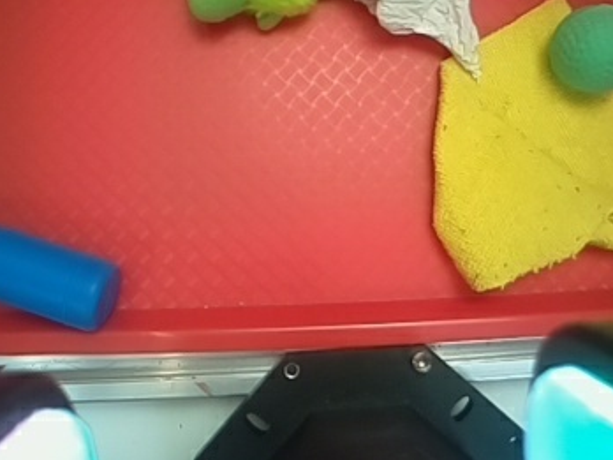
- pixel <185, 395> range from camera (centimetres): 30.9
- pixel <103, 427> camera range (centimetres): 30.8
- pixel <20, 59> camera distance (centimetres): 31.1
- pixel <27, 344>–pixel <185, 395> distance (centimetres): 8.3
- d(pixel <194, 272>, pixel <20, 59>) (centimetres): 15.2
- depth to pixel <499, 122> (centimetres): 30.2
- camera depth of pixel <194, 272> (centimetres): 31.4
